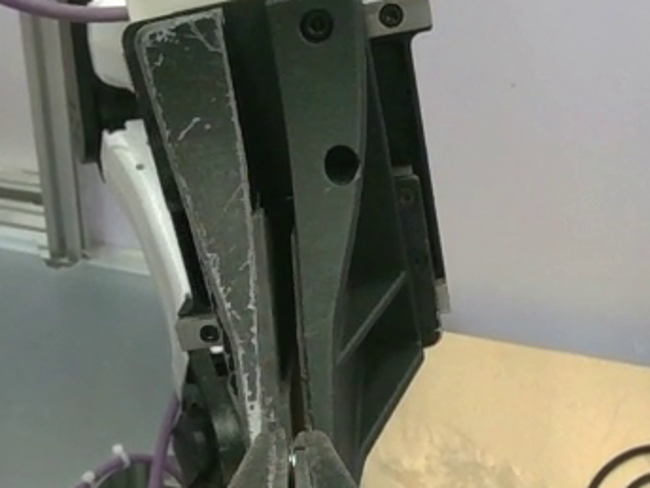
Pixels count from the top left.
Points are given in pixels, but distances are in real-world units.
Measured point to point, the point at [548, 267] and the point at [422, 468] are 22.4 cm apart.
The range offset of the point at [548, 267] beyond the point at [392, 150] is 49.2 cm.
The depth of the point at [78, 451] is 57.6 cm.
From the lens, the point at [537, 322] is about 74.2 cm away.
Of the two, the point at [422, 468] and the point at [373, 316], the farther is the point at [422, 468].
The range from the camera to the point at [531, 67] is 64.4 cm.
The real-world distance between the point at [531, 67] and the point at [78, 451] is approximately 44.5 cm.
